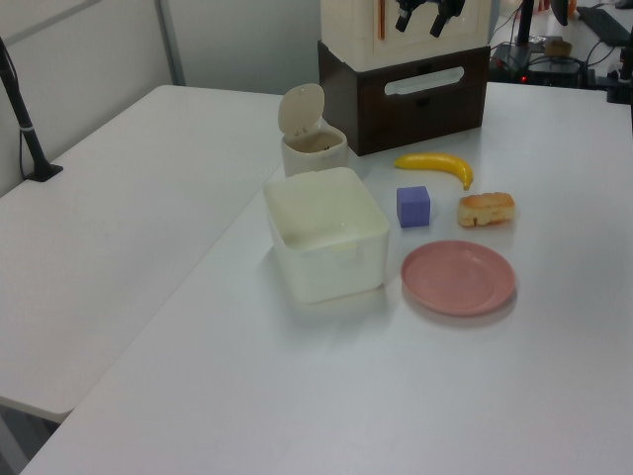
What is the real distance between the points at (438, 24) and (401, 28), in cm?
9.7
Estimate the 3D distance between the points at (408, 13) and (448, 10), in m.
0.09
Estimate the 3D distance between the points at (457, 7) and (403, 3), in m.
0.14
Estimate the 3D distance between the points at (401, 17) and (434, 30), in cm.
10.1
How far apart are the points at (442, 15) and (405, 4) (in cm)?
11.6
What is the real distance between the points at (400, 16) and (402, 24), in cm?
1.4
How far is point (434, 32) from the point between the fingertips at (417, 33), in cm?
4.3
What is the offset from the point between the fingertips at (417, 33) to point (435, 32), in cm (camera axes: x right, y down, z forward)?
3.8, -0.9, 2.0
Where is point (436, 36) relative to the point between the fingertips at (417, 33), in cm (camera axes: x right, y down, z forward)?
3.9, -0.1, 1.9
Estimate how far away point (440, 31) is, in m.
1.16
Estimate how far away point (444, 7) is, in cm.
112.4
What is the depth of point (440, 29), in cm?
115.3
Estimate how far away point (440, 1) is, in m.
1.11
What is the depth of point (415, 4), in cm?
108.0
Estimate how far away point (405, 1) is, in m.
1.06
